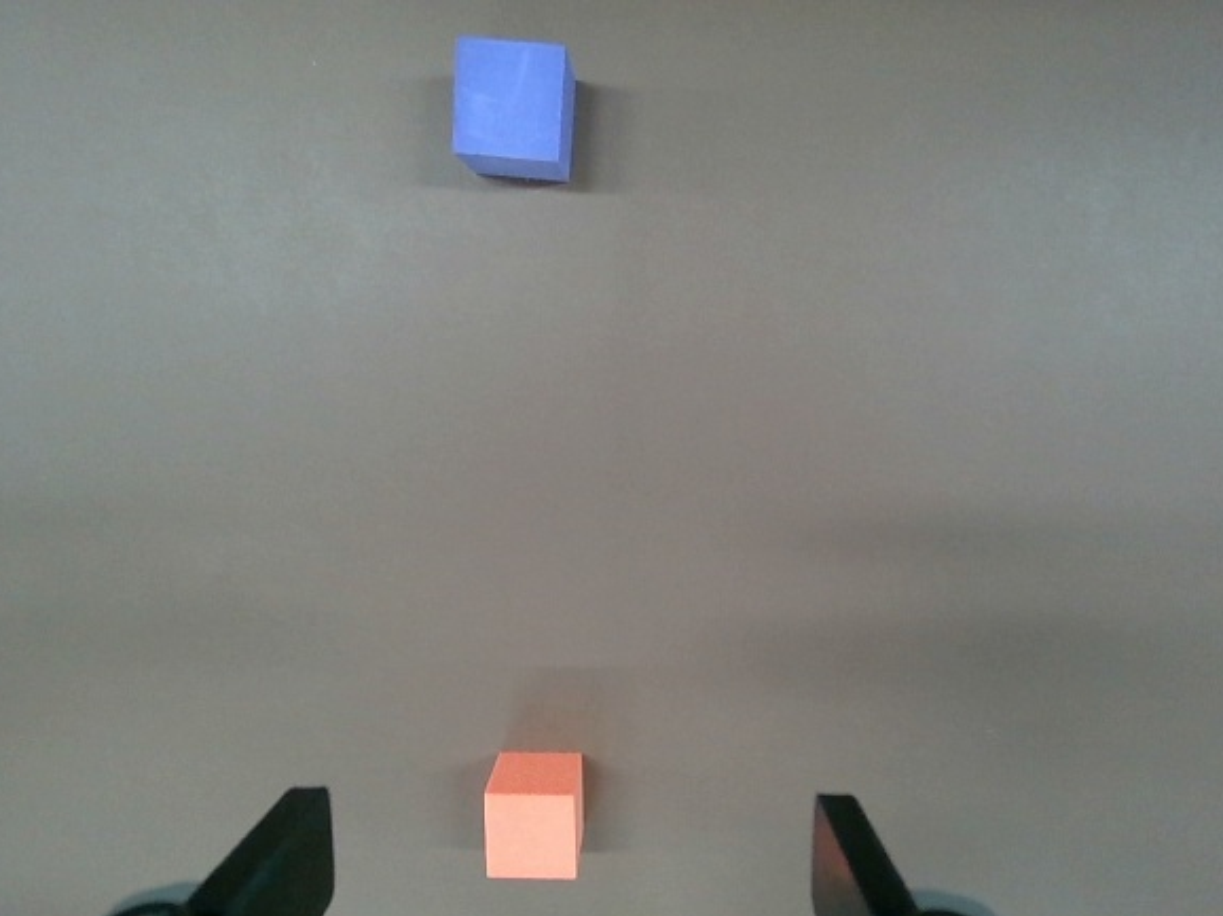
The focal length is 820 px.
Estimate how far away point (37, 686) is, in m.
0.585
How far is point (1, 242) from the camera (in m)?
0.521
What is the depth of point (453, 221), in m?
0.516
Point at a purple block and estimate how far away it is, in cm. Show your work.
Pixel: (515, 106)
Edge pixels: (510, 179), (516, 41)
Span in pixels = sqrt((516 - 510)**2 + (179 - 41)**2) = 138 px
Physical span ~ 7.3 cm
Distance from the camera = focal length * physical span / span in pixels = 820 * 7.3 / 138 = 43.4 cm
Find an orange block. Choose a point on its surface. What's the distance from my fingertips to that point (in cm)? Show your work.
Where the fingertips would meet: at (579, 809), depth ~ 16.4 cm
Orange block: at (534, 813), depth ~ 54.1 cm
Ahead = object depth - fingertip depth = 54.1 - 16.4 = 37.7 cm
Right of the fingertips ~ -5.5 cm
Down from the fingertips ~ 14.0 cm
Distance = sqrt(ahead**2 + right**2 + down**2) = sqrt(37.7**2 + (-5.5)**2 + 14.0**2) = 40.6 cm
